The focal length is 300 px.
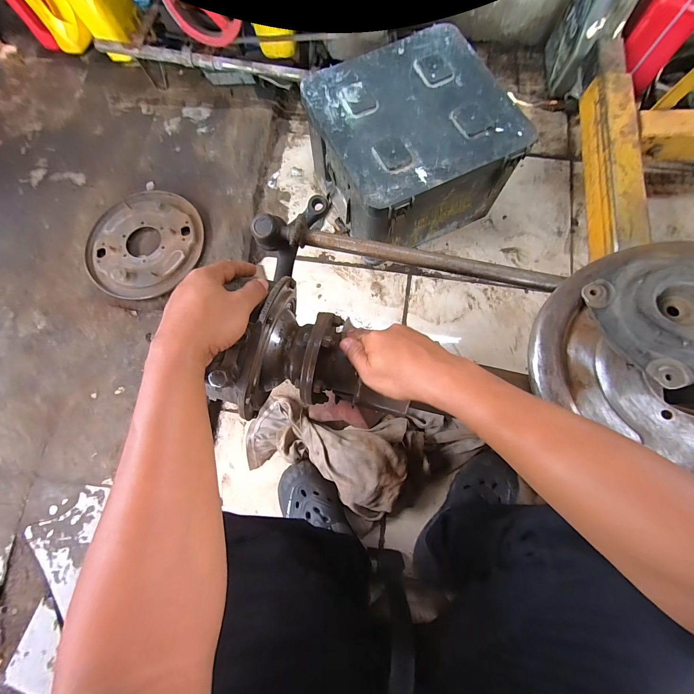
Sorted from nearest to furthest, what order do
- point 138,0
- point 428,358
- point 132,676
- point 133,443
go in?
point 132,676
point 133,443
point 428,358
point 138,0

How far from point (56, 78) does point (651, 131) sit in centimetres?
150.5

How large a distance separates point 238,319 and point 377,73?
0.65 m

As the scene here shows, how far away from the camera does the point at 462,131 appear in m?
0.59

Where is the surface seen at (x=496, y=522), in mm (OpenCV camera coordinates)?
(188, 220, 376)

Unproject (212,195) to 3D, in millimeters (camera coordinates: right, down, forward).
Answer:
(-350, -396, 780)

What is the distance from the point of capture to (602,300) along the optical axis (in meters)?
0.32

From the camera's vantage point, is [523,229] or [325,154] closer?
[325,154]

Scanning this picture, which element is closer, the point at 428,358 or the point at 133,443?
the point at 133,443

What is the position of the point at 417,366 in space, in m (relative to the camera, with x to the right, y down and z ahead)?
(0.064, 0.018, 0.275)

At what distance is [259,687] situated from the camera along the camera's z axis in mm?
245

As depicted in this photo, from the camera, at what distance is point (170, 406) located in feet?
0.77

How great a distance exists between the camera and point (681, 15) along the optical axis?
0.63 metres

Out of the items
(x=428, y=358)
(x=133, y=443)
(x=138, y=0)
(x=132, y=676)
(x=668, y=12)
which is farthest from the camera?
(x=138, y=0)

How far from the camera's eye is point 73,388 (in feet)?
2.31

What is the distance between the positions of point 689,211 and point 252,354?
44.01 inches

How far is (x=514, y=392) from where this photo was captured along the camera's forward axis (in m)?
0.24

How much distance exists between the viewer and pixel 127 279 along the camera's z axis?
0.73 metres

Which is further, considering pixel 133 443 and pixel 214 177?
pixel 214 177

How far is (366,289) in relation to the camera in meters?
0.75

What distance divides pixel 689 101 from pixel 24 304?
1.71 metres

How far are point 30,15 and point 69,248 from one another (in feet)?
1.96

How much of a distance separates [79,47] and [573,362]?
4.533 ft
